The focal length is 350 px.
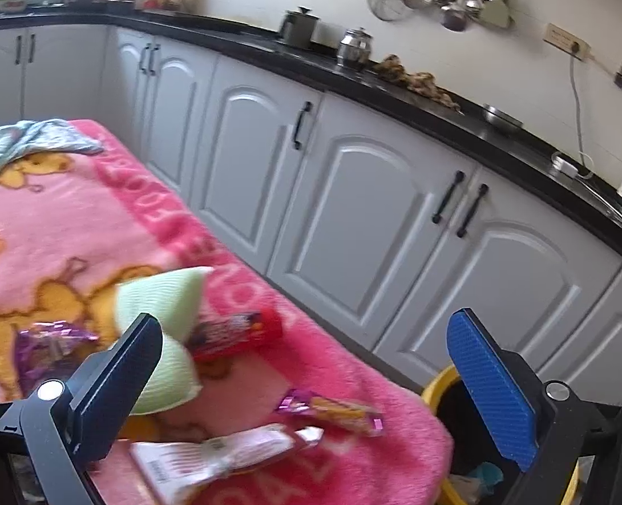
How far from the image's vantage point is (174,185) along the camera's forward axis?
123.6 centimetres

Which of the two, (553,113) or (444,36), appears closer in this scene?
(553,113)

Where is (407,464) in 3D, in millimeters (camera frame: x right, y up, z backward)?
(80, -178, -247)

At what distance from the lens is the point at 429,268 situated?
2.583ft

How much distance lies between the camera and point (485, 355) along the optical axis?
9.0cm

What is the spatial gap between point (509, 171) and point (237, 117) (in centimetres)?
74.1

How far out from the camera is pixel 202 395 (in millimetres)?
253

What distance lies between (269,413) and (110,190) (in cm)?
35.5

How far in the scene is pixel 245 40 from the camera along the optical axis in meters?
0.931

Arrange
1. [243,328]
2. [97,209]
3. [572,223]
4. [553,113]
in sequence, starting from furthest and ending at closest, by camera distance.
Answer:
[553,113] > [572,223] > [97,209] > [243,328]

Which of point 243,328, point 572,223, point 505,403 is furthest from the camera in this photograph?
point 572,223

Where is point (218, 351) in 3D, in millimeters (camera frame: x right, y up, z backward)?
(-75, -82, -274)

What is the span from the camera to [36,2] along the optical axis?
3.461 ft

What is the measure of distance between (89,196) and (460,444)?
68.5cm

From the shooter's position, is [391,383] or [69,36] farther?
[69,36]

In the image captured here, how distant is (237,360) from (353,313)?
27.57 inches

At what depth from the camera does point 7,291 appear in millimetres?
238

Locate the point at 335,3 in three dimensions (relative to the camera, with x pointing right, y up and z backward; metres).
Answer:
(0.108, 1.014, -1.179)

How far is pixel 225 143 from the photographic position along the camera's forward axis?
1017mm

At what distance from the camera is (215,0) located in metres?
1.480

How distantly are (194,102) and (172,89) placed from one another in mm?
145

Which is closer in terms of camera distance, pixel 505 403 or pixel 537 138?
pixel 505 403

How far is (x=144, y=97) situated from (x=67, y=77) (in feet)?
1.582
